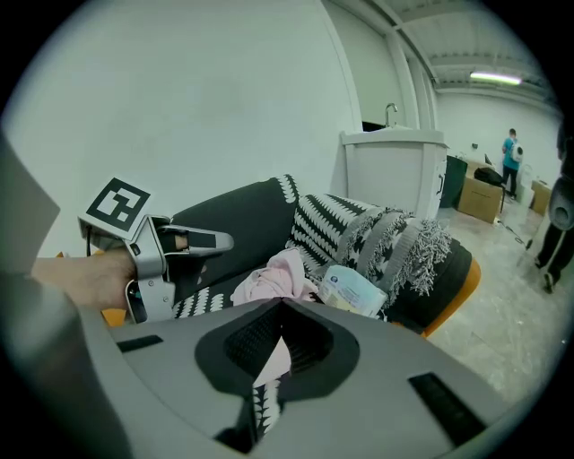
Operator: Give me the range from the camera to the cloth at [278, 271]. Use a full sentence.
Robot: Relative to the camera, the cloth at [278, 271] sits at a depth of 29.1 cm.
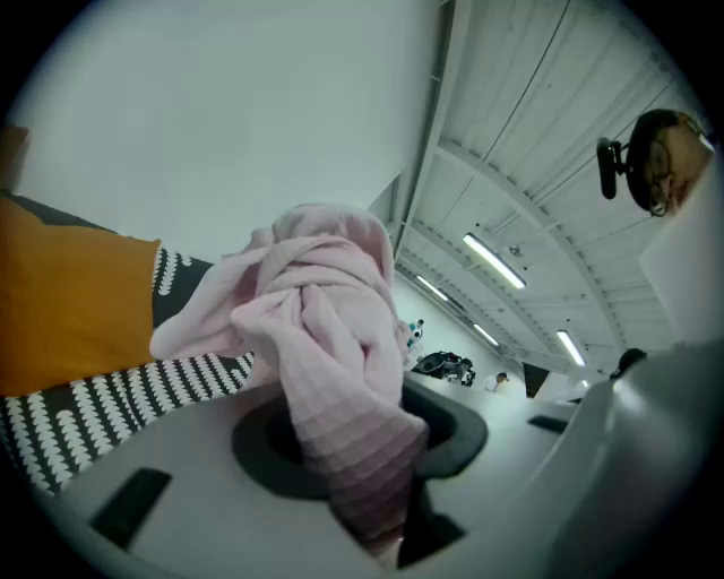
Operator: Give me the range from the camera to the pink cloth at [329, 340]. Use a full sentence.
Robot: Relative to the camera, the pink cloth at [329, 340] sits at a depth of 8.5 cm.
